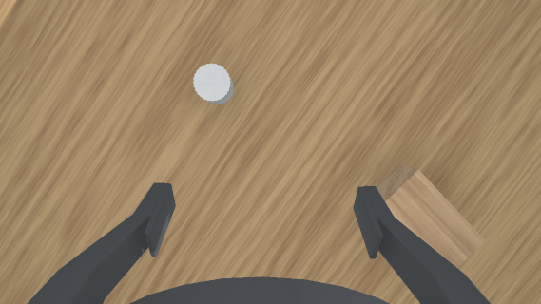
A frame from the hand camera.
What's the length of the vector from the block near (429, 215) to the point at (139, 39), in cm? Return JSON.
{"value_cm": 19.7}
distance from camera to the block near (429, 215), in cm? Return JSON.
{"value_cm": 17.4}
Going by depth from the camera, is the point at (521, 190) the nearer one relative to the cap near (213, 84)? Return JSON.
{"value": false}
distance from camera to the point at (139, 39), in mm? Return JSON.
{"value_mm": 180}
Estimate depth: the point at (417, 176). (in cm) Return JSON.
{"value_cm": 17.2}
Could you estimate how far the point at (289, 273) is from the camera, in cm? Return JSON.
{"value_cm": 19.6}
